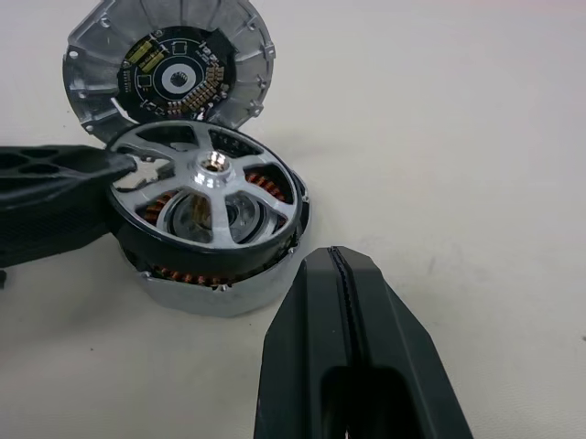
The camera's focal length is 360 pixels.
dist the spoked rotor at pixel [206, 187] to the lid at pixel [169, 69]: 62 mm
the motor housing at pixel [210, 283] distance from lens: 137 mm
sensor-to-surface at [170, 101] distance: 171 mm
